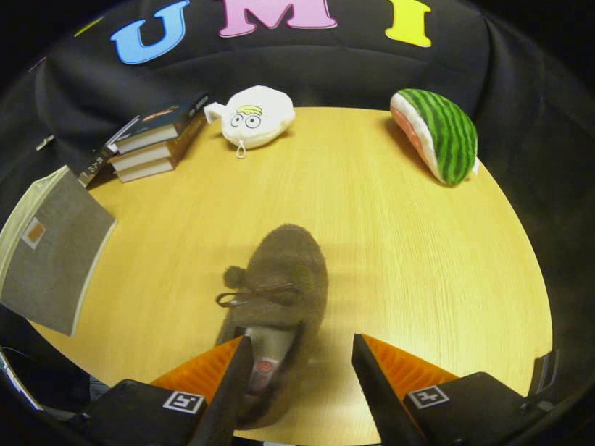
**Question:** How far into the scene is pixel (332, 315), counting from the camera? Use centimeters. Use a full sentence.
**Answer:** The estimated depth of pixel (332, 315) from the camera is 23.3 cm.

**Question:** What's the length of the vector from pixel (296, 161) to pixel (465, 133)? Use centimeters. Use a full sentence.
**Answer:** Taking depth into account, pixel (296, 161) and pixel (465, 133) are 31.7 cm apart.

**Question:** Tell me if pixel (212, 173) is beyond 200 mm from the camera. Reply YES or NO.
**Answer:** YES.

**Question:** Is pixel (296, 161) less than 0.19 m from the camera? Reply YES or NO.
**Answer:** NO.

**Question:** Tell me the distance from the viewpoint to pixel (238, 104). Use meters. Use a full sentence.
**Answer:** The camera is separated from pixel (238, 104) by 0.431 m.

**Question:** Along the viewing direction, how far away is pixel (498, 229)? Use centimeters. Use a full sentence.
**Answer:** Pixel (498, 229) has a depth from the camera of 29.3 cm.

